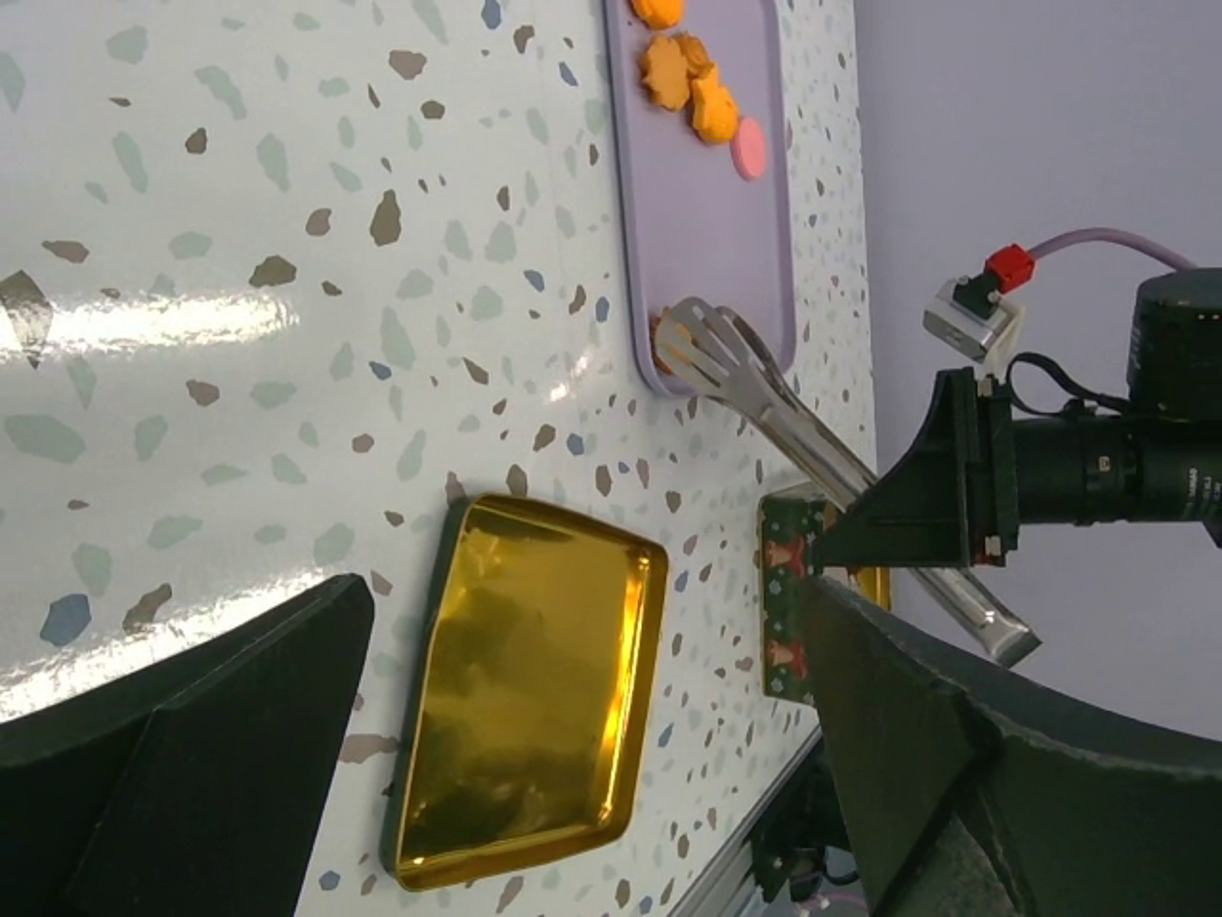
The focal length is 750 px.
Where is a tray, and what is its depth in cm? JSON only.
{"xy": [527, 711], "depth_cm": 38.8}
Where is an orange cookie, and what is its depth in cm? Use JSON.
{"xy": [663, 65], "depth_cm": 44.9}
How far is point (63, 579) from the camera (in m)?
0.223
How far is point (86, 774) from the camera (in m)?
0.068
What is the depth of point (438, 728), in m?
0.340
